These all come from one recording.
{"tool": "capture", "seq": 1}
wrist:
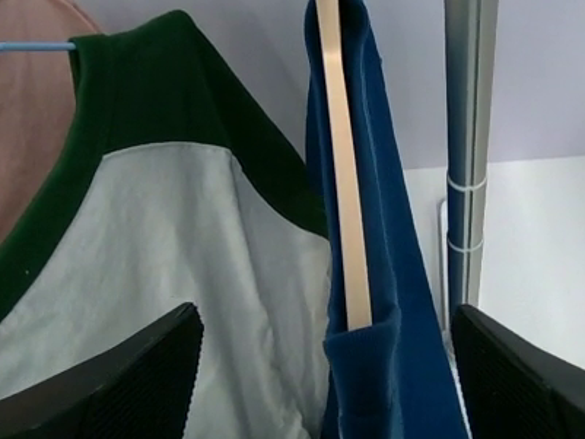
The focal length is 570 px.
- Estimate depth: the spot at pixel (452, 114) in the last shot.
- 25.6 cm
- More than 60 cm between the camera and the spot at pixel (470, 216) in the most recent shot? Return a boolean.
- False
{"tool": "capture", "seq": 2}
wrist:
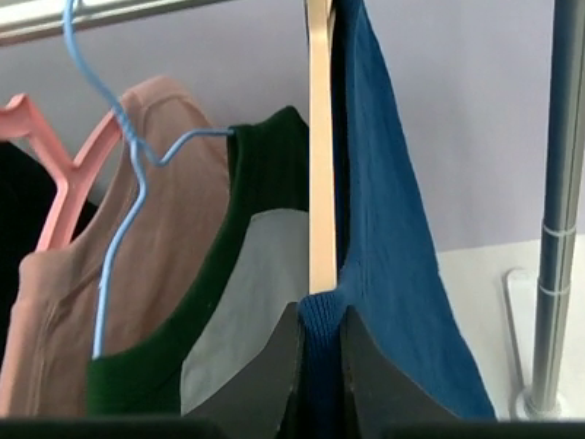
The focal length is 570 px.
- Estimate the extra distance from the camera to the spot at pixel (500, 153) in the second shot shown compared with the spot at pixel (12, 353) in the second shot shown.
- 37.6 cm
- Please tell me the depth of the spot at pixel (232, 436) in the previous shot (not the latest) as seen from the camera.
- 43.9 cm
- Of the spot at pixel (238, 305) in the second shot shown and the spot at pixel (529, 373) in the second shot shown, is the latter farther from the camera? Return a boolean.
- True
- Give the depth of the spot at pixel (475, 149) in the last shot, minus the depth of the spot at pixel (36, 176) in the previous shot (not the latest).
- 25.5 cm
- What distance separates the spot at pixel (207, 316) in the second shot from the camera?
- 34.2 cm
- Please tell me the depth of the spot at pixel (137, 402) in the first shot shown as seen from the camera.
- 10.5 cm
